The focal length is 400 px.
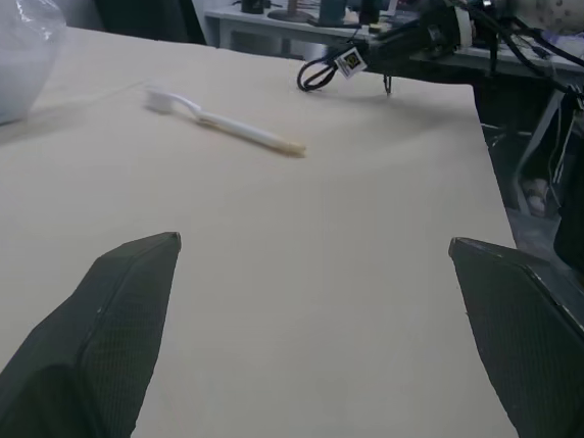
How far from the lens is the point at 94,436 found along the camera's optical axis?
0.061m

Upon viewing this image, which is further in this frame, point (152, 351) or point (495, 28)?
point (495, 28)

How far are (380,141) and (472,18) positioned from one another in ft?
0.612

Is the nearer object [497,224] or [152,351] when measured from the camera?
[152,351]

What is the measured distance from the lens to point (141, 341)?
75 mm

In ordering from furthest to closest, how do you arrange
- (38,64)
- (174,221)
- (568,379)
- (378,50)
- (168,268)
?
(378,50)
(38,64)
(174,221)
(168,268)
(568,379)

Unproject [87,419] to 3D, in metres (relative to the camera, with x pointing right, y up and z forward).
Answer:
(-0.031, -0.030, 0.059)

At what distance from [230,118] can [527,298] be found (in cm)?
35.3

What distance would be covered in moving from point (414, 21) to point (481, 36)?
77 mm

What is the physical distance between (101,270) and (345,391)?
116 millimetres

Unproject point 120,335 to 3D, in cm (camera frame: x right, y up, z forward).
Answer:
(-2.9, -2.0, 6.7)

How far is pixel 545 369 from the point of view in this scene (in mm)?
66

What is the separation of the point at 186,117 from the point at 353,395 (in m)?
0.337

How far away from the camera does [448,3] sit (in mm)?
435

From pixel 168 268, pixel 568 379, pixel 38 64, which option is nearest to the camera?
pixel 568 379

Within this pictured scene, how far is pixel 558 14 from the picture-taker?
410mm

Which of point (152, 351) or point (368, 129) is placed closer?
point (152, 351)

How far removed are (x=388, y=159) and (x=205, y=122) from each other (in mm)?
183

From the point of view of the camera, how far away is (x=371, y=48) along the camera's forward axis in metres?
0.477

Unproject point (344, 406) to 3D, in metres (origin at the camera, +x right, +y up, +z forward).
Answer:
(0.020, -0.071, 0.150)

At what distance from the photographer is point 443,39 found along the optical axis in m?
0.447

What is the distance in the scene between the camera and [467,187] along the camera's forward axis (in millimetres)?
327

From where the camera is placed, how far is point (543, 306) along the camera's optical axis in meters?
0.068
